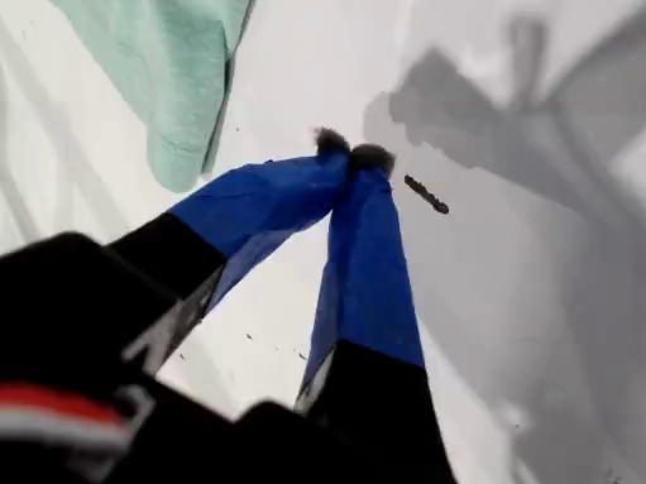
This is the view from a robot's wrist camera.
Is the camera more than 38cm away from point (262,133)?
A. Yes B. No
B.
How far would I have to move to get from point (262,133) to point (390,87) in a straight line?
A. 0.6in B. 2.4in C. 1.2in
B.
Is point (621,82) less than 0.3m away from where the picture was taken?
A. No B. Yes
B.
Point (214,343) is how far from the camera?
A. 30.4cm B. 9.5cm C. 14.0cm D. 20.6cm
A.
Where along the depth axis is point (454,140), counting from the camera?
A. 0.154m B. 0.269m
A.
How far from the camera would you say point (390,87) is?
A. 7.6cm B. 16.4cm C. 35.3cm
B.
